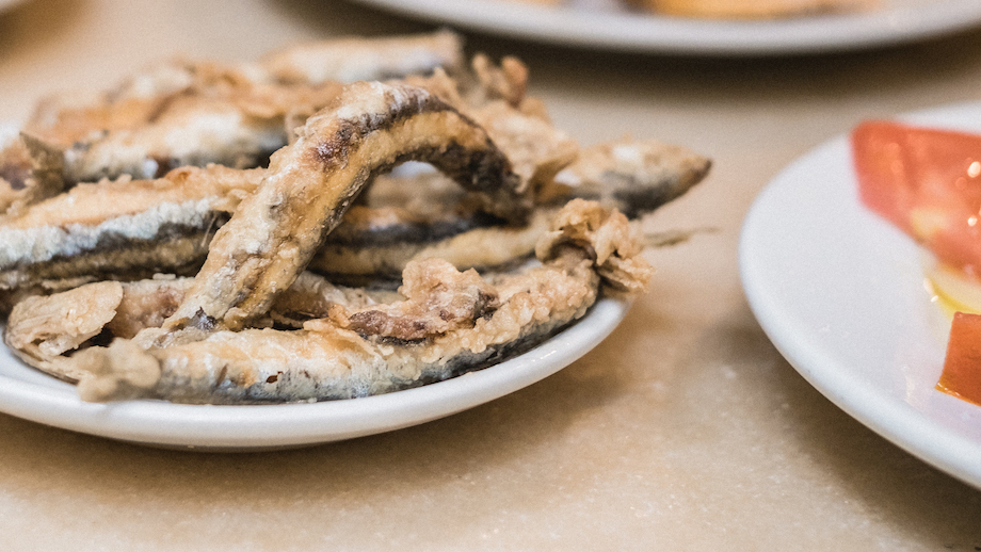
Q: Give me the range from the camera to the plate of fried anchovies at (256, 249). (Unit: metres) Number only.
A: 0.364
Q: From the image, estimate how long the fried fish fillet at (351, 334) really is. (Unit: metres) Number only.
A: 0.127
Q: What's the range from the camera to the fried fish fillet at (351, 334) (metres)? Number only.
A: 0.363
Q: What's the camera depth reading for the white ceramic plate at (133, 422) (metres)? Number only.
A: 0.346
